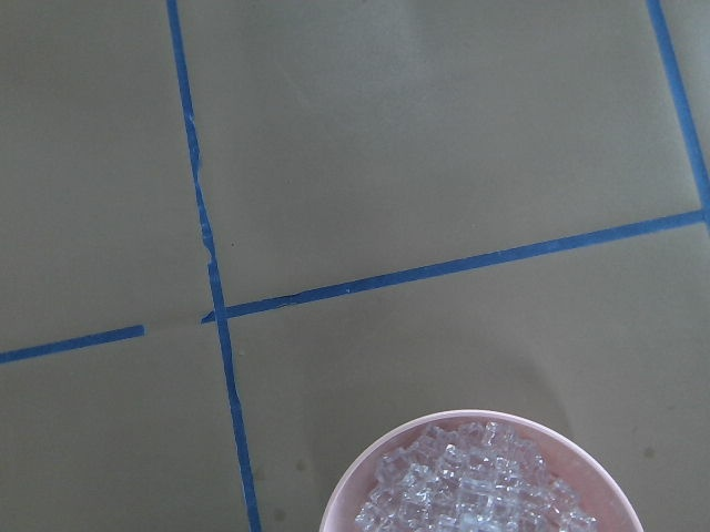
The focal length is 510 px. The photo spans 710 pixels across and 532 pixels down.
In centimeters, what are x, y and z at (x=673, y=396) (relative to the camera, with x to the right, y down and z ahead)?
(24.4, 10.1, 39.3)

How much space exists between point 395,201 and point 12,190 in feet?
1.193

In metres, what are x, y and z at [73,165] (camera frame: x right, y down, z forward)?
(-0.264, -0.092, 0.478)

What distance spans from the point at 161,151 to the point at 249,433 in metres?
0.264

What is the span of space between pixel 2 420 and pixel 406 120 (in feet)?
1.497

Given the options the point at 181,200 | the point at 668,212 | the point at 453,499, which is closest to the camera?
the point at 453,499

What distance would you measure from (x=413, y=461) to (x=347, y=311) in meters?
0.129

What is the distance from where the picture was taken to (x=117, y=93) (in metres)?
0.477

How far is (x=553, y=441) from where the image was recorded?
0.321 m

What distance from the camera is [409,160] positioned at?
43.3cm

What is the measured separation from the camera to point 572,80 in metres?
0.419

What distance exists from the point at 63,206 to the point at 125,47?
0.160m

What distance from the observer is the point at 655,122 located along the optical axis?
408 millimetres

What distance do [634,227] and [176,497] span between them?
44.1 centimetres

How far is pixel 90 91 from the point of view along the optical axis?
0.481m

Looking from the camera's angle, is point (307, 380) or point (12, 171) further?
point (12, 171)

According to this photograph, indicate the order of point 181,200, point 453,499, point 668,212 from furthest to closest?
1. point 181,200
2. point 668,212
3. point 453,499

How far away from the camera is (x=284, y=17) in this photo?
0.458 meters

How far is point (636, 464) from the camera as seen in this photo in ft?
1.287

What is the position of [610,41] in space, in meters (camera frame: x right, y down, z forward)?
(0.207, -0.182, 0.417)

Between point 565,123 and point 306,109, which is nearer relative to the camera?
point 565,123

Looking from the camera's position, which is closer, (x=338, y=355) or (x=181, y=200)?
(x=338, y=355)

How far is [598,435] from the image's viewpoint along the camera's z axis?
398mm
